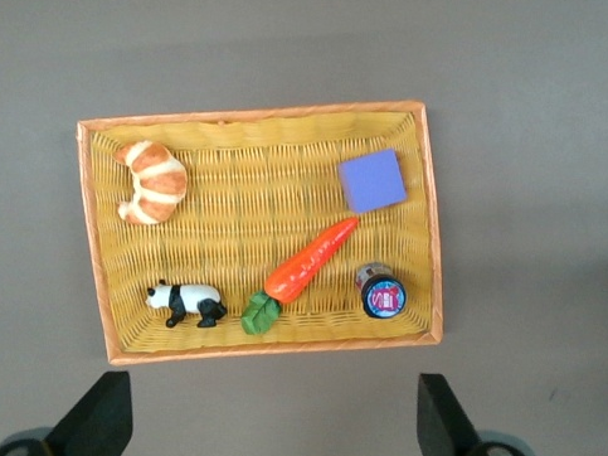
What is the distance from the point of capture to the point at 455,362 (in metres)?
0.647

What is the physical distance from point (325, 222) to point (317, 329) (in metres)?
0.133

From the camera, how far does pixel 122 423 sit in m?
0.147

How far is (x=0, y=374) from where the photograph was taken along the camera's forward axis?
63.2 centimetres

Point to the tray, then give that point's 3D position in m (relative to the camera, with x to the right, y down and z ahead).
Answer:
(262, 116), at (-0.047, -0.126, 0.549)

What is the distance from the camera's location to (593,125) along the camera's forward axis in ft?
2.029

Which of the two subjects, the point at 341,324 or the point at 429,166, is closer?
the point at 429,166

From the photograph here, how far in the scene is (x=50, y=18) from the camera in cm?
58.8

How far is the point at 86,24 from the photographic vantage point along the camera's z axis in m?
0.589

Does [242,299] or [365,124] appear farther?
[242,299]

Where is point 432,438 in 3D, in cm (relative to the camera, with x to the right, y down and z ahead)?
(3.5, 5.8, 13.4)

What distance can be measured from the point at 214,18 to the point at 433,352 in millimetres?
508

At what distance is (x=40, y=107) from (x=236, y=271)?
31.6cm

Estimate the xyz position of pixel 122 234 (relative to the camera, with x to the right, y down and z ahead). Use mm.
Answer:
(-220, 8, 593)

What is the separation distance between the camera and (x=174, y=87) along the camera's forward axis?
0.600 m

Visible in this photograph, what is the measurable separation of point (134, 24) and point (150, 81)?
71 mm

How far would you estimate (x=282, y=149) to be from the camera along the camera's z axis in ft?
1.992

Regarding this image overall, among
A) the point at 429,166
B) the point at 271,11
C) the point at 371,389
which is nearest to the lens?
the point at 429,166
